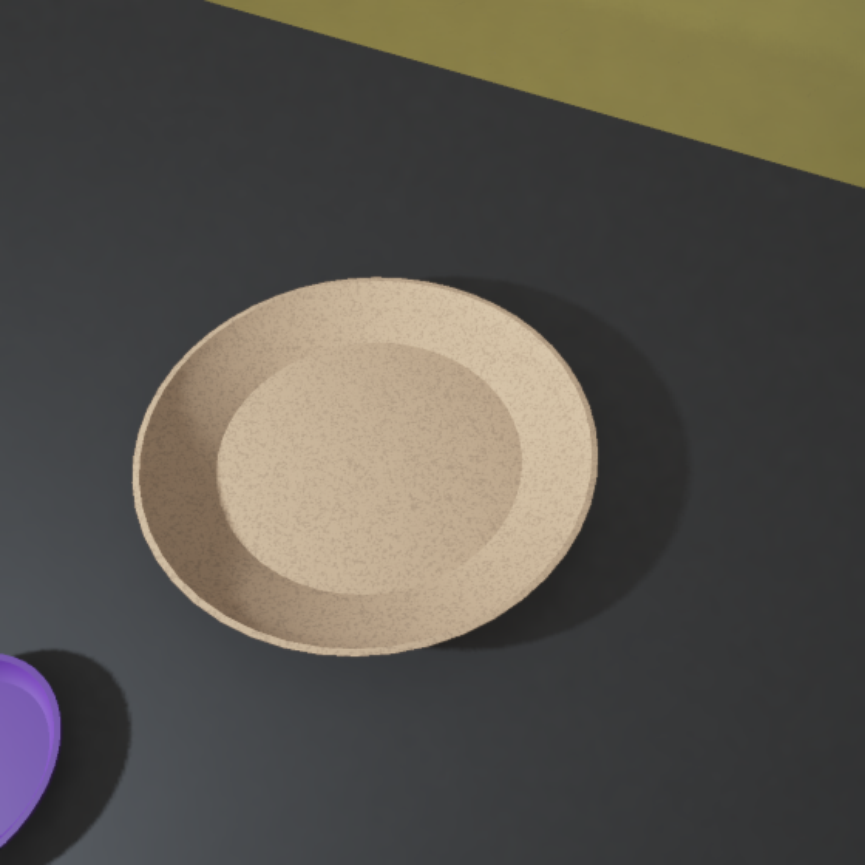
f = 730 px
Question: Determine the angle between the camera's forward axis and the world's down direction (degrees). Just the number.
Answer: 37

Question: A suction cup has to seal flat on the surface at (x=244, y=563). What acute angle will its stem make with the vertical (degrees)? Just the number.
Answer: 27

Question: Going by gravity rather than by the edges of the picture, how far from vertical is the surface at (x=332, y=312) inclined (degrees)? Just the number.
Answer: 61

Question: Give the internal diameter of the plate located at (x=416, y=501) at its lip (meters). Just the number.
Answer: 0.260

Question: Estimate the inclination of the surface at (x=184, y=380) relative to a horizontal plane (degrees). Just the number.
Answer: 34

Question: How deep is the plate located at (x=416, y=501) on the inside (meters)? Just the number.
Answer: 0.022

